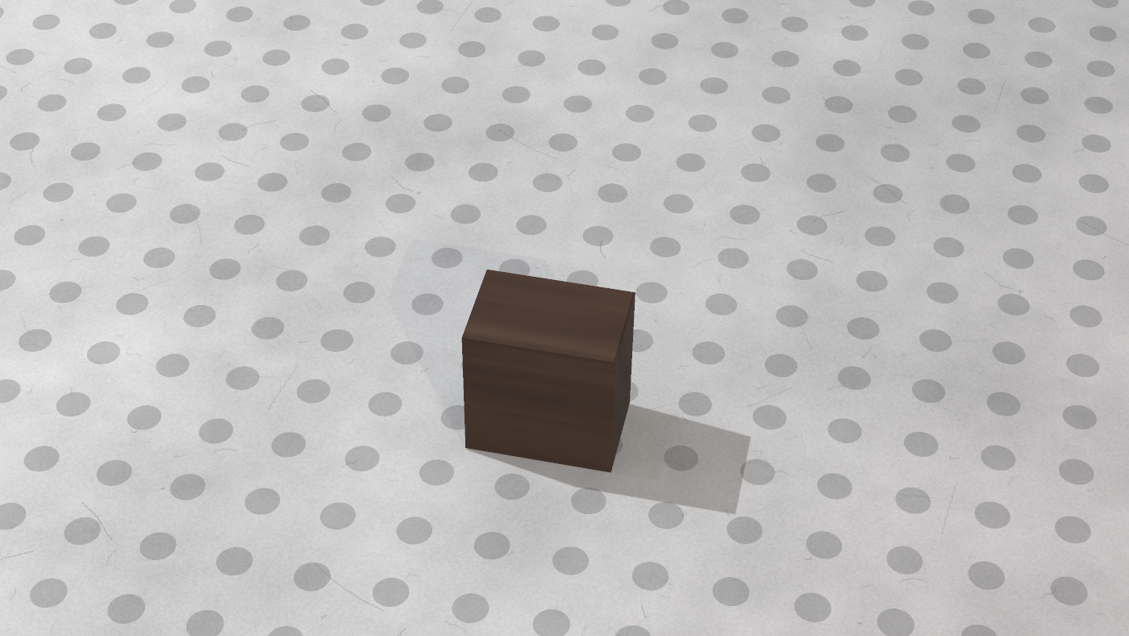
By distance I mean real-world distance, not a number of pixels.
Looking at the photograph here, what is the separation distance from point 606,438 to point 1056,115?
0.748 ft

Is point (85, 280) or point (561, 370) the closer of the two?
point (561, 370)

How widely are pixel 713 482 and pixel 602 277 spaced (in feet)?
0.293

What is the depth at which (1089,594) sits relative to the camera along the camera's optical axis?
51.2 cm

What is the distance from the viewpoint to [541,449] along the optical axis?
540 mm

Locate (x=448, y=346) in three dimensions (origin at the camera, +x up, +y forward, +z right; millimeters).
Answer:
(-9, 577, -34)

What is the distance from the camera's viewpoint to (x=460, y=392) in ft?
1.848

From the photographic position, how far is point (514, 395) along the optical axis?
528mm

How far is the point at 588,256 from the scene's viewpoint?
0.607 m

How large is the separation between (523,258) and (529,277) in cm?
7.3

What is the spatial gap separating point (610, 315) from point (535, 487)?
0.054m

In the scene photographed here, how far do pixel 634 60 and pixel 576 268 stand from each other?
4.39 inches

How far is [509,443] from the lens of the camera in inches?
21.32

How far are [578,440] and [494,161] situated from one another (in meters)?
0.139

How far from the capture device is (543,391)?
52.4 cm

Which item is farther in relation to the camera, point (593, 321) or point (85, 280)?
point (85, 280)

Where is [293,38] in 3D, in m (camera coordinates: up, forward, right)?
(0.100, 0.690, -0.097)

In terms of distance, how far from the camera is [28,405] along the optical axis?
0.558m

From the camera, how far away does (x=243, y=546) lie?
52.1cm

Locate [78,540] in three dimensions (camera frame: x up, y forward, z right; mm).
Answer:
(-60, 522, -131)
